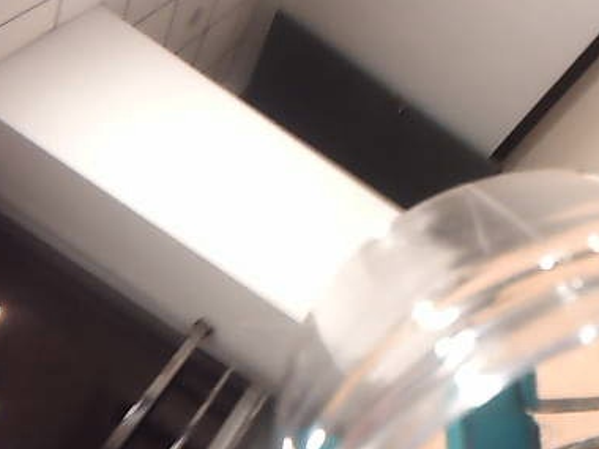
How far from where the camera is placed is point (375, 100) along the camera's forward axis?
474.1cm

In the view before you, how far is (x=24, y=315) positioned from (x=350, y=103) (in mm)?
2556

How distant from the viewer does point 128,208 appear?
2.77 metres

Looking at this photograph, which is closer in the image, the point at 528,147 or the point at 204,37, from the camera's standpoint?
the point at 204,37

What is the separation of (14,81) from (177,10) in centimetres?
109.3

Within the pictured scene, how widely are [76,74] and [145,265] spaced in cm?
78.5

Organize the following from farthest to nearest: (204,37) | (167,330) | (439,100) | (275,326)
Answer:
1. (439,100)
2. (204,37)
3. (167,330)
4. (275,326)

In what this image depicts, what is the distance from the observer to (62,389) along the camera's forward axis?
3063mm

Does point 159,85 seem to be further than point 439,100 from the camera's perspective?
No

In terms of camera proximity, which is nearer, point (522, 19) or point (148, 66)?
point (148, 66)

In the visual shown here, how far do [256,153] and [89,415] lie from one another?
50.37 inches

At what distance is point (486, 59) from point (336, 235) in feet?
6.10

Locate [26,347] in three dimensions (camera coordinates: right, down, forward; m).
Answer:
(-1.113, 0.505, 3.086)

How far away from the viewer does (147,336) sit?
329.0 centimetres

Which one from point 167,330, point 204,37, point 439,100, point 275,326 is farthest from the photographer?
point 439,100

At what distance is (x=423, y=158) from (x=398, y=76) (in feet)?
2.18

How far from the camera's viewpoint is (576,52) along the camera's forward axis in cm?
409.6

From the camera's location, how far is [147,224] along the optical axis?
2.80 metres

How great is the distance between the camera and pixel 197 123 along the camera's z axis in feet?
9.92

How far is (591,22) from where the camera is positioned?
13.087 feet

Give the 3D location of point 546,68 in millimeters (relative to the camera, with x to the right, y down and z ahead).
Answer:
(1502, -954, 4246)

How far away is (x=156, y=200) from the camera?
9.192ft

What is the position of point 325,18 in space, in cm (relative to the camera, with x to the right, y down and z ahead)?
(16.3, -128.3, 445.4)
